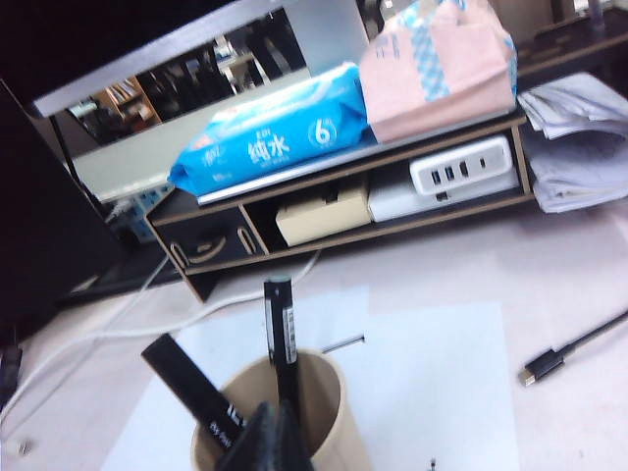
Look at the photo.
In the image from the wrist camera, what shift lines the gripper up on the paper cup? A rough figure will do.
17 mm to the right; 88 mm down.
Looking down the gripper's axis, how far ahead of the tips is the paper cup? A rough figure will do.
Around 48 mm.
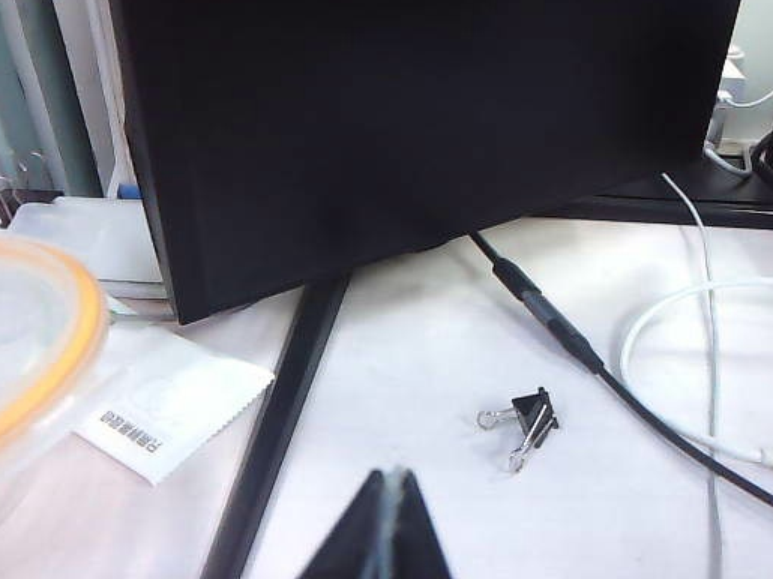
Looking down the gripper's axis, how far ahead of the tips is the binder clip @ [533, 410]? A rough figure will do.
Around 163 mm.
